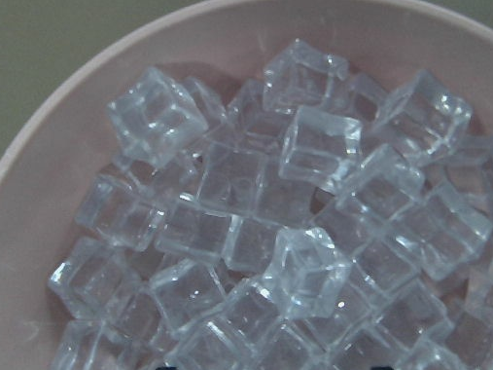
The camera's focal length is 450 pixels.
**How wide is the ice at (322, 141), for grasping purposes in inches? Leave out the unit.**
1.1

**How far away from the viewer does the ice at (322, 141) sit in inches? Leave out the unit.**
6.4

